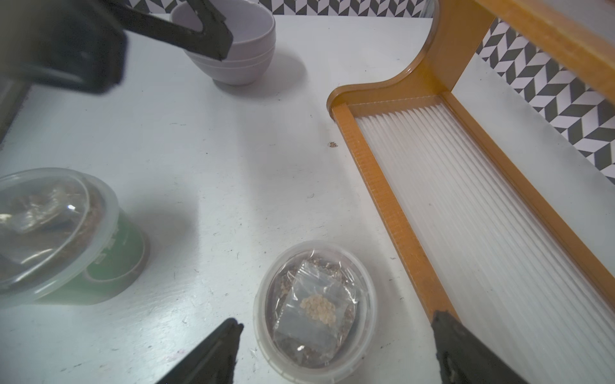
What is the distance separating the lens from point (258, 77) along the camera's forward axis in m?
0.29

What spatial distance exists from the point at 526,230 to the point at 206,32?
13.48 inches

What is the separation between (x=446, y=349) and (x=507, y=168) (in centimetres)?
29.6

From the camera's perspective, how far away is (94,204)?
13.0 cm

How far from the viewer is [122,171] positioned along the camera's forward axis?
218 mm

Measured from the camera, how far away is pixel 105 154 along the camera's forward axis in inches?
8.90

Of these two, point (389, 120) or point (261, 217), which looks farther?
point (389, 120)

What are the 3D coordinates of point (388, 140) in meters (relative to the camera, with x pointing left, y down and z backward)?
(-0.095, -0.071, -0.285)

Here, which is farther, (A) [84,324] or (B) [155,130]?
(B) [155,130]

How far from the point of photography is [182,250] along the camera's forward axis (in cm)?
18.7

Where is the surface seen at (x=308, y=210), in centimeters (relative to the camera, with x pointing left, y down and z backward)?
(0.9, 1.2, -22.1)

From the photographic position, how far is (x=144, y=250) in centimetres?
17.4

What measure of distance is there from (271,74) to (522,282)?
390 millimetres

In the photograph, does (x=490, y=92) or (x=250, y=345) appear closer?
(x=250, y=345)

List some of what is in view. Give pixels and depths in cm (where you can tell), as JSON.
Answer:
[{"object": "shelf", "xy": [383, 200], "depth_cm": 21.5}, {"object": "lavender bowl", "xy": [239, 43]}, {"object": "green-labelled cup", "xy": [110, 253], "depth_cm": 13.9}, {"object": "white table", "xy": [233, 159], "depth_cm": 24.2}]

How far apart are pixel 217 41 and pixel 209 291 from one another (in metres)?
0.17

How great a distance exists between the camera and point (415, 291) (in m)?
0.18

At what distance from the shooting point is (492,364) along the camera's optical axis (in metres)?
0.06
